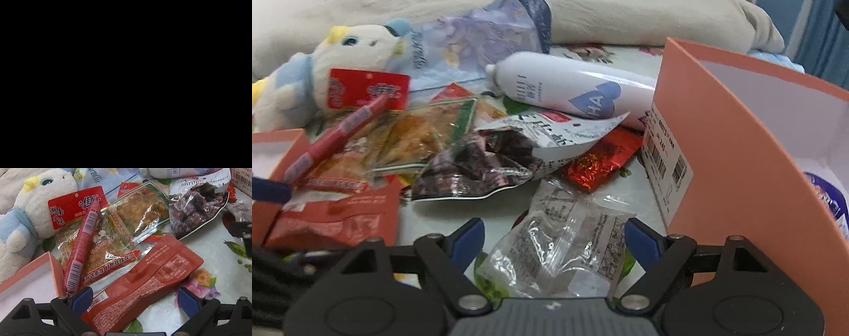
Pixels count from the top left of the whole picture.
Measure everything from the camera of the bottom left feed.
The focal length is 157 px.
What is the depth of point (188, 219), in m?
0.190
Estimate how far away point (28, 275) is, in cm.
19.6
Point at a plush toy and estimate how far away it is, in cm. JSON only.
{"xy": [31, 211], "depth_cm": 19.1}
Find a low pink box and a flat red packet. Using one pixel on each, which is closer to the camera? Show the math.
Low pink box: pixel (21, 280), depth ≈ 19.4 cm
Flat red packet: pixel (146, 276), depth ≈ 16.6 cm
Depths: 16.6 < 19.4
Answer: flat red packet
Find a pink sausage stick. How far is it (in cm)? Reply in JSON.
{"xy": [83, 247], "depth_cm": 19.3}
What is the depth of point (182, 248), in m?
0.176
